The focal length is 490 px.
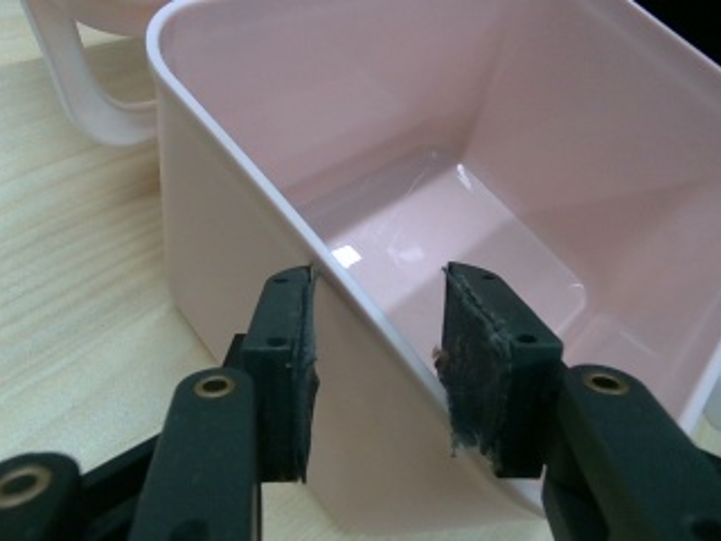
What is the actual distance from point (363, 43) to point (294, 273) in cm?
15.0

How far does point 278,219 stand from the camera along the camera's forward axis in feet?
0.341

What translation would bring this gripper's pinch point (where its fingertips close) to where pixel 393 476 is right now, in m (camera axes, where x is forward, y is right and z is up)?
(0.010, 0.003, -0.045)

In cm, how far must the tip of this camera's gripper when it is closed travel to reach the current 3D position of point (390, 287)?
14.0

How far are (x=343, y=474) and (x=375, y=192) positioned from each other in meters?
0.163

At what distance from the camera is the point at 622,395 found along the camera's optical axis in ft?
0.221

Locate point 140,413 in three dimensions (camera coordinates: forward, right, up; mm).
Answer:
(191, -88, -57)

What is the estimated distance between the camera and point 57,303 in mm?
202

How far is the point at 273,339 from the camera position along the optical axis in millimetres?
75

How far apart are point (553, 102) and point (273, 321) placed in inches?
9.22

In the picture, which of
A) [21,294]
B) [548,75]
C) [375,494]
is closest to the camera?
[375,494]

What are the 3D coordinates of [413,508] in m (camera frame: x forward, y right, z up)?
(0.124, 0.013, -0.060)

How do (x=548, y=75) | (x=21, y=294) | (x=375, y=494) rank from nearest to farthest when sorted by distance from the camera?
(x=375, y=494)
(x=21, y=294)
(x=548, y=75)

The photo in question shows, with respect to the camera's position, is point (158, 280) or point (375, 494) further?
point (158, 280)

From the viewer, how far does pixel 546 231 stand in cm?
29.8

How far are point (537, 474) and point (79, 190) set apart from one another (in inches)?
9.32

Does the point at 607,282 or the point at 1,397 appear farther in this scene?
the point at 607,282

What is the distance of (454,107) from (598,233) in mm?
108

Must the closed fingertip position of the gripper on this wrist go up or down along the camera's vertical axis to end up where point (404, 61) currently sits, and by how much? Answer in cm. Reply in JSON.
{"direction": "up", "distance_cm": 10.8}

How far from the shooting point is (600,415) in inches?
2.50

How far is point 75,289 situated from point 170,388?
0.061 m

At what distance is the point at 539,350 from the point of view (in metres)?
0.072

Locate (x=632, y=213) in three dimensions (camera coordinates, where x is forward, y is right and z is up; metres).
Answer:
(0.254, 0.138, 0.029)

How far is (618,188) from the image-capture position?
255 mm

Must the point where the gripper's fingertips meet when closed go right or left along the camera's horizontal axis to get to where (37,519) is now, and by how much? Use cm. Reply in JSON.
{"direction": "left", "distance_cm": 3.8}

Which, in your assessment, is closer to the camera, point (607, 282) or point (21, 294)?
point (21, 294)

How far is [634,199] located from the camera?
25.1 centimetres
